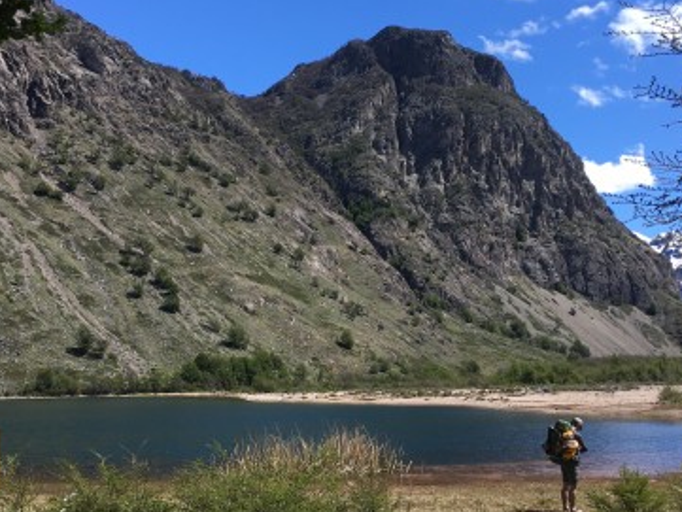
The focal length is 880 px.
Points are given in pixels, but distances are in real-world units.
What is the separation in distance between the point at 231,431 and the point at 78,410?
902 inches

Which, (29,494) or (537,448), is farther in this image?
(537,448)

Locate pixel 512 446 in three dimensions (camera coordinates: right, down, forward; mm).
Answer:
(8888, 9891, 45309)

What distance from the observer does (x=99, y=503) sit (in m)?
10.9

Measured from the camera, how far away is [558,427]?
720 inches

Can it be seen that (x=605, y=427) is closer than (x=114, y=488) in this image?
No

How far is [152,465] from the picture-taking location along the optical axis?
3353cm

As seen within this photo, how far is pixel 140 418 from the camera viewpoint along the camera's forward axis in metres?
62.6

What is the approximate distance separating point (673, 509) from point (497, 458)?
25.7 meters

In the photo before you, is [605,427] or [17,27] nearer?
[17,27]

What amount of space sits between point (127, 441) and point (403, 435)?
1633 cm

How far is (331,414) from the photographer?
7365cm

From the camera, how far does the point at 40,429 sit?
166 feet

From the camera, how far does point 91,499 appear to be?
10.9 metres

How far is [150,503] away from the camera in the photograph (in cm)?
1110

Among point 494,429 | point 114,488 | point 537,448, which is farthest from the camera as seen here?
point 494,429

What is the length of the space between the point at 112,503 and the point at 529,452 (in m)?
34.3

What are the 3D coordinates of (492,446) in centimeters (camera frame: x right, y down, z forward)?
(783, 992, 4540)

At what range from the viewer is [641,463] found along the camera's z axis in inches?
1496

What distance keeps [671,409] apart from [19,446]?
57.9m

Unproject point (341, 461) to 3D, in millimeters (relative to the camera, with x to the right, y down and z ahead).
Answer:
(-1, 3936, 16594)

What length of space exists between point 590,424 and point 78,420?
35.7 metres

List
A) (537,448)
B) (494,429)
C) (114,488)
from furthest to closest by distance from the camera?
(494,429)
(537,448)
(114,488)
